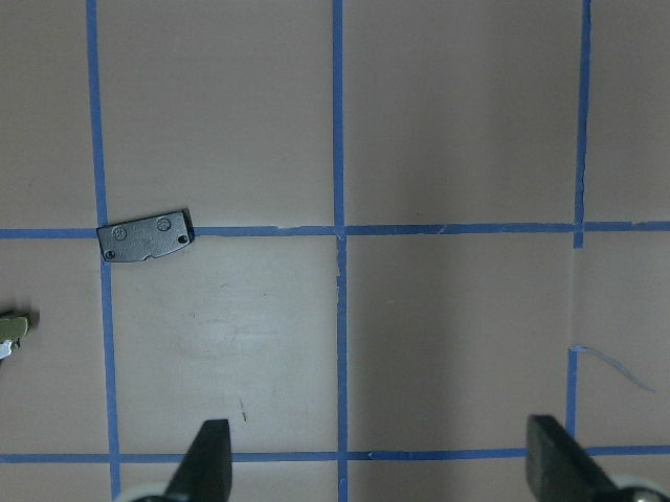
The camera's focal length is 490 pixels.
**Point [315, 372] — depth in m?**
0.51

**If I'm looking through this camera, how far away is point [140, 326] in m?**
0.50

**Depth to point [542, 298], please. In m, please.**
0.50

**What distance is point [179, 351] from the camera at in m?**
0.50

